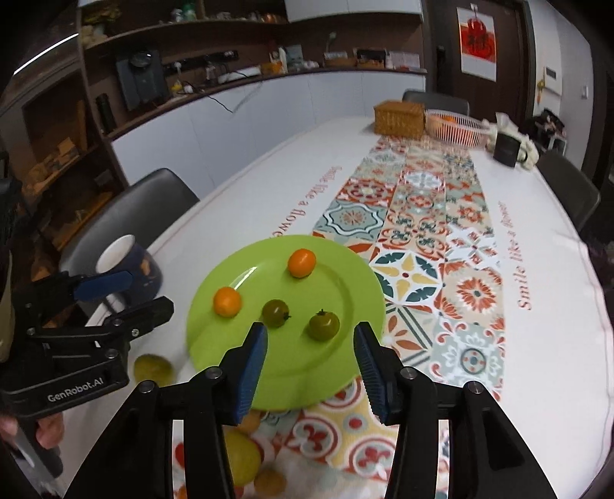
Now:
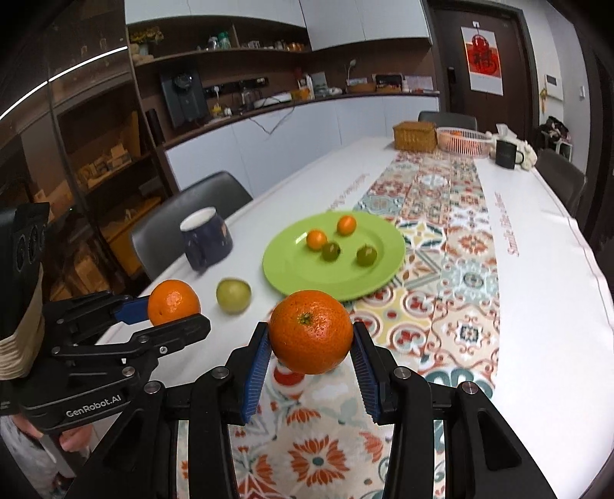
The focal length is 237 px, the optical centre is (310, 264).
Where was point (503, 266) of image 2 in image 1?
[512, 327]
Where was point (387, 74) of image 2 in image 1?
[370, 48]
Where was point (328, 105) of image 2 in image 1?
[301, 80]
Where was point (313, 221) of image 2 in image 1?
[260, 248]
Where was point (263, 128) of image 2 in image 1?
[224, 106]
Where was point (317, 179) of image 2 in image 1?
[276, 173]
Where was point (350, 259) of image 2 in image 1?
[302, 326]
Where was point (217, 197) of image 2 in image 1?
[156, 201]
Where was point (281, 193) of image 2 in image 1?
[230, 194]
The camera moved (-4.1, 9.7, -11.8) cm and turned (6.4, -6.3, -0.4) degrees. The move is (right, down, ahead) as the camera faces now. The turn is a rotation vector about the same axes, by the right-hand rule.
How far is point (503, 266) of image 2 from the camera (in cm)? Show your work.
Match in image 1: (512, 327)
Lens distortion: too large to triangulate
Estimated depth ≈ 27.6 cm
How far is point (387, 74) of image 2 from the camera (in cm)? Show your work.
Match in image 1: (370, 48)
Lens distortion: too large to triangulate
Estimated depth ≈ 150.5 cm
